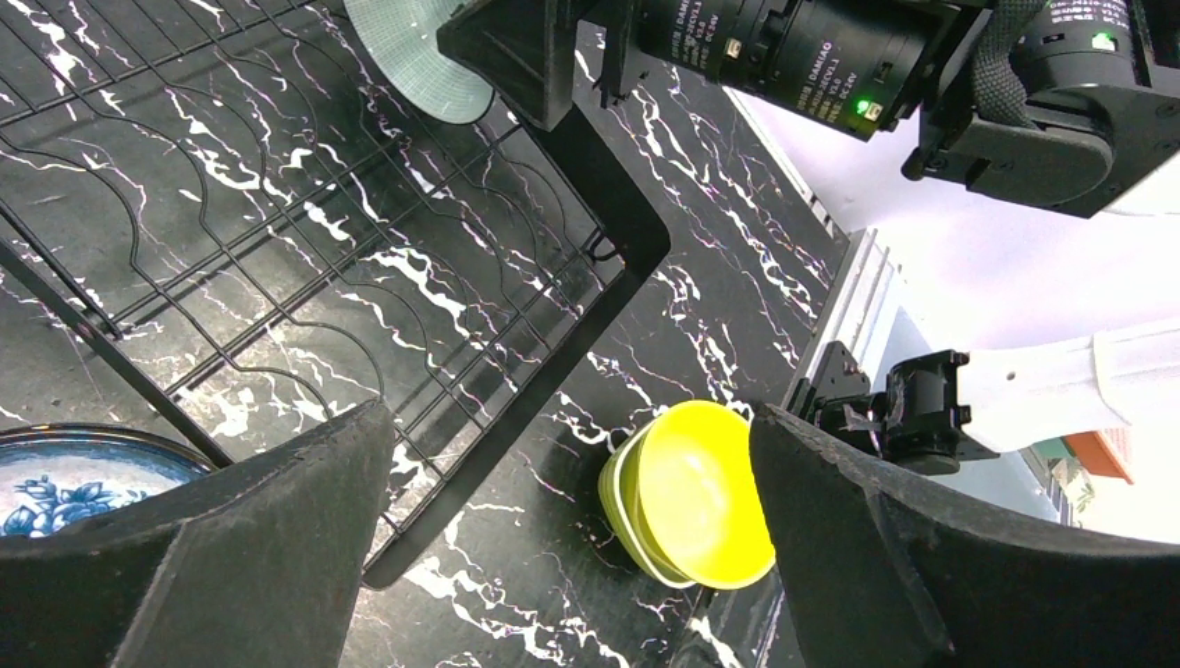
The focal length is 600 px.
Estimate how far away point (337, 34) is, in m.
0.38
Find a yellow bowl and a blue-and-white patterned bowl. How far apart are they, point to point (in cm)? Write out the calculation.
Yellow bowl: at (702, 521), depth ≈ 40.4 cm
Blue-and-white patterned bowl: at (80, 469), depth ≈ 19.9 cm
Gap across the image ≈ 26.2 cm
Depth gap = 40.4 − 19.9 = 20.5 cm
Distance = √(gap across the image² + depth gap²) = √(26.2² + 20.5²) = 33.3 cm
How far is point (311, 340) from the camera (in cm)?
32.5
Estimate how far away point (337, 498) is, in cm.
11.5
